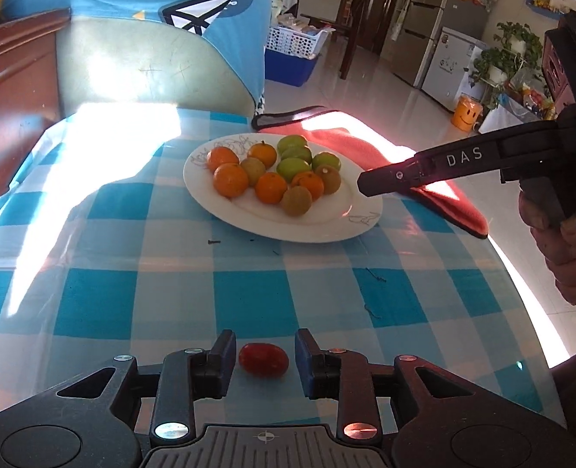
Query: Tell me the distance between the camera and the small red tomato @ (263, 359). Round it. Use a full sentence.
Result: In camera coordinates, the small red tomato @ (263, 359) has a depth of 17 centimetres.
Query: the depth at the white plate @ (336, 225)? Round it. Use a full sentence.
Result: Measured from the camera, the white plate @ (336, 225) is 28 centimetres away.
Query: How far is the surface at (178, 367) from me, looking through this camera? Round it. Use a full sentence.
Result: The distance from the camera to the surface at (178, 367) is 9 centimetres.
Query: For this image, determine the depth of the surface at (410, 94). Round it. Use a full sentence.
Result: The surface at (410, 94) appears at a camera distance of 250 centimetres.
Query: Along the viewing direction, how far away is the surface at (191, 328)? Round it. Use a full sentence.
Result: The camera's distance to the surface at (191, 328) comes out to 19 centimetres.
